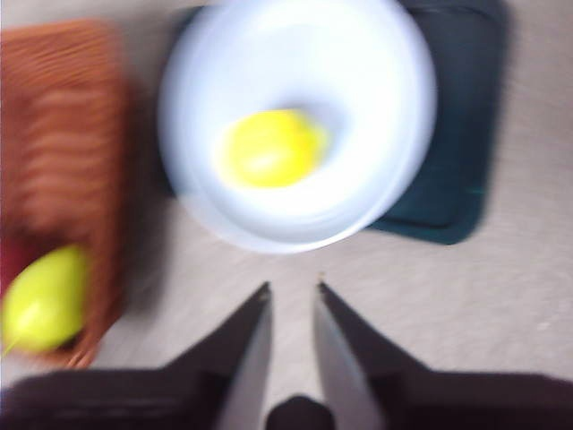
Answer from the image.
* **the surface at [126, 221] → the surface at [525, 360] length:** 31.6cm
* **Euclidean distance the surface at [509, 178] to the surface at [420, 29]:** 11.7cm
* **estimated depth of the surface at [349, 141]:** 29.3cm
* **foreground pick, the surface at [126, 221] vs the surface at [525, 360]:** the surface at [525, 360]
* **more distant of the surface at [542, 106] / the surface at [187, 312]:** the surface at [187, 312]
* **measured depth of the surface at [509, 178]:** 25.9cm
